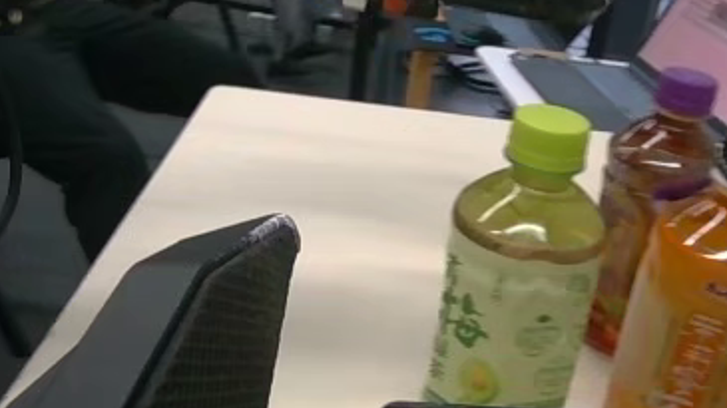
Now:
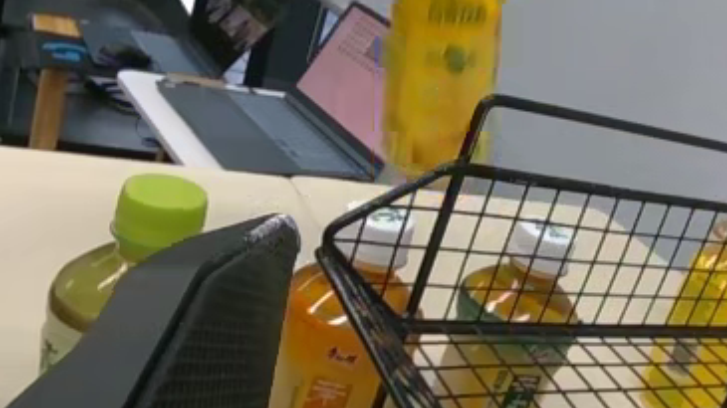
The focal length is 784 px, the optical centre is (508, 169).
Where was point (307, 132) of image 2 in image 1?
[650, 99]
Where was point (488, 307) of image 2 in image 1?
out of view
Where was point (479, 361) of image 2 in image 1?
out of view
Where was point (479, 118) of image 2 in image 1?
out of view
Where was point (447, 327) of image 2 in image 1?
out of view
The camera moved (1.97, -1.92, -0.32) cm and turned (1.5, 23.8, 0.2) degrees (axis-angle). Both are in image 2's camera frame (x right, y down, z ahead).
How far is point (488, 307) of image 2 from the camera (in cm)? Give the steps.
In image 1: out of view, so can't triangulate
Depth by eye ≈ 35.8 cm
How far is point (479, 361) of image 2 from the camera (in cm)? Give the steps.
In image 1: out of view, so can't triangulate
Depth by eye ≈ 35.7 cm
